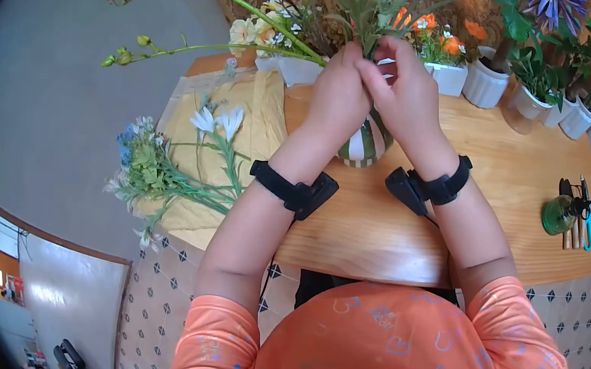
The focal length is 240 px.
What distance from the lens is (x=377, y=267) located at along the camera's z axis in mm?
370

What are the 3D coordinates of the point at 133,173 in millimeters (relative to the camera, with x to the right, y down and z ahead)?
(-452, -21, 547)

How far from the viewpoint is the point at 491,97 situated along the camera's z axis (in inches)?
14.27

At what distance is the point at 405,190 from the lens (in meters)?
0.263

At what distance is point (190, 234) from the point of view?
1.459 feet

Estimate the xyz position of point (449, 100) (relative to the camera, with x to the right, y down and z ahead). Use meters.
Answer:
(0.354, -0.192, 0.440)

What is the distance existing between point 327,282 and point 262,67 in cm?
56.4

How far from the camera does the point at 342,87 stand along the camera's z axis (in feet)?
0.733

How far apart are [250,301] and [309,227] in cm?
19.2

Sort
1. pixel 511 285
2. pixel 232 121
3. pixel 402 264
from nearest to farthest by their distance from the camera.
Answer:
pixel 511 285
pixel 402 264
pixel 232 121

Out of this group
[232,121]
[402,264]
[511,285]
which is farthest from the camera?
[232,121]

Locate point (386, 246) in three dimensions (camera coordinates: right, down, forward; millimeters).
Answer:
(153, 109, 377)

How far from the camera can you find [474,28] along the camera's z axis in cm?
27.5

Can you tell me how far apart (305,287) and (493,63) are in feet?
2.381

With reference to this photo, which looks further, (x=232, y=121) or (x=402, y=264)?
(x=232, y=121)

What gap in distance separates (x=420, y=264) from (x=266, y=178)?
0.972 ft

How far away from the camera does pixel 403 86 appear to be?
0.629ft

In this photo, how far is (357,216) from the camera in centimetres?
40.5

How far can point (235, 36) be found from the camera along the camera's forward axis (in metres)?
0.422

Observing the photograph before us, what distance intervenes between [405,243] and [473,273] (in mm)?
146

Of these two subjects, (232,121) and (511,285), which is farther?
(232,121)

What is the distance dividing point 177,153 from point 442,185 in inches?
23.63
